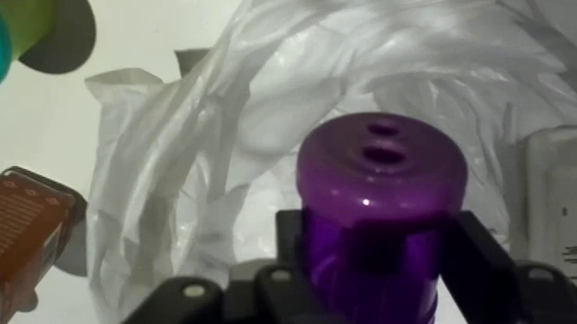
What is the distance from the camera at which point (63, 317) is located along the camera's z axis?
1.176 feet

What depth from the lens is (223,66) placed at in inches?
7.58

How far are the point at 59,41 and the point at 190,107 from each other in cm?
9.9

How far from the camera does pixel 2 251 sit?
251 millimetres

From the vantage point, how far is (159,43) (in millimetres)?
250

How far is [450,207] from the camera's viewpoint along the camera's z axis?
148 millimetres

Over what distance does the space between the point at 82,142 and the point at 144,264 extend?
9.0 centimetres

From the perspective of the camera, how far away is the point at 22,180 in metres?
0.291

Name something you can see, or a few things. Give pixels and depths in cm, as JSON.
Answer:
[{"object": "purple container", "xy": [380, 227], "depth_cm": 14.3}]

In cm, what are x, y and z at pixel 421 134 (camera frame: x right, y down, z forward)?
(3.7, -0.8, 16.3)

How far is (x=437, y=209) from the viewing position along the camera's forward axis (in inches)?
5.72

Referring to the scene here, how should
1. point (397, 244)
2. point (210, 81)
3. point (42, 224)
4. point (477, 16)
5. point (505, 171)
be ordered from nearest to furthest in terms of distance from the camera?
point (397, 244), point (210, 81), point (477, 16), point (505, 171), point (42, 224)

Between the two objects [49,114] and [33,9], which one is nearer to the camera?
[33,9]

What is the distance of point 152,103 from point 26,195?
0.133 meters

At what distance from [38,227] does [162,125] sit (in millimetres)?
117

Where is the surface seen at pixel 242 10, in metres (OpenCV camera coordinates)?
(-0.015, -0.051, 0.192)

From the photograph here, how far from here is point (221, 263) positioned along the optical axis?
30.1cm

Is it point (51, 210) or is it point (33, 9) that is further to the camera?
point (51, 210)
